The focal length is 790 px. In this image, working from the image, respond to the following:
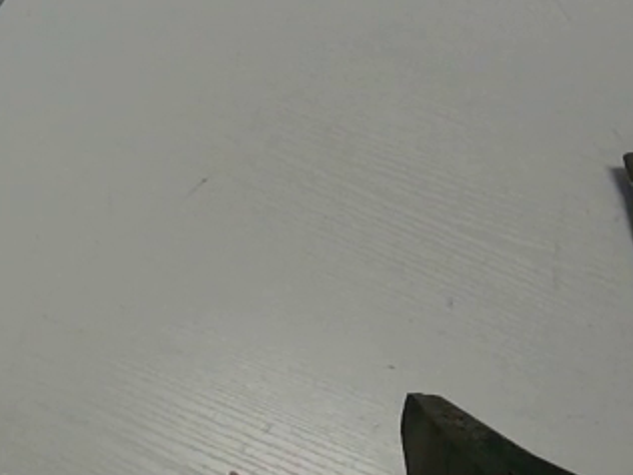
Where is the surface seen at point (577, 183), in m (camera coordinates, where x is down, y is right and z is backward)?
(-0.031, 0.154, -0.495)

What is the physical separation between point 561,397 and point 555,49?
0.770 ft

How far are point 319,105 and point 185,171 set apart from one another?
0.309ft

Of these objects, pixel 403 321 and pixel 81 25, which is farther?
pixel 81 25

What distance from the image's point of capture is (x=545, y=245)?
1.545ft

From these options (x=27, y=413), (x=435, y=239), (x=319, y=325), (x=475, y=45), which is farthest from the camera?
(x=475, y=45)

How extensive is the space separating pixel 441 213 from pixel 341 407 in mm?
133

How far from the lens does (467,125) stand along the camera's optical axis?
1.645 feet

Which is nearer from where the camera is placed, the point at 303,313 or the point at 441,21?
the point at 303,313

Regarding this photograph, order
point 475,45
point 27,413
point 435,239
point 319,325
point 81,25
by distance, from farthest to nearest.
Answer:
1. point 475,45
2. point 81,25
3. point 435,239
4. point 319,325
5. point 27,413

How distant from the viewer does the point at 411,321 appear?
0.435 meters

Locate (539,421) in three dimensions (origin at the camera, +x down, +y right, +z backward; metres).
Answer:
(0.097, 0.116, -0.420)

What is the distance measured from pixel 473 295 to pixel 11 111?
28.7 centimetres

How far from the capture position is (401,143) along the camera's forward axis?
0.487 m

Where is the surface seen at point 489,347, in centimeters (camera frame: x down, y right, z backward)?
(6.0, 9.3, -43.5)

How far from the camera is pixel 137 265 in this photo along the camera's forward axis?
1.386ft

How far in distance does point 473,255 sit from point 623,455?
132 millimetres

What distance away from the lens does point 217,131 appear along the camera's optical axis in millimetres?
470

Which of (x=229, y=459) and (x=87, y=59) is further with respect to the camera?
(x=87, y=59)

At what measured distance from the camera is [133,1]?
50.6cm

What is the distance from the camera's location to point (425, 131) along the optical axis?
19.46 inches

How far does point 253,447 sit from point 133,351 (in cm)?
8.0

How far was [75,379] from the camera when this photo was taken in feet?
1.270
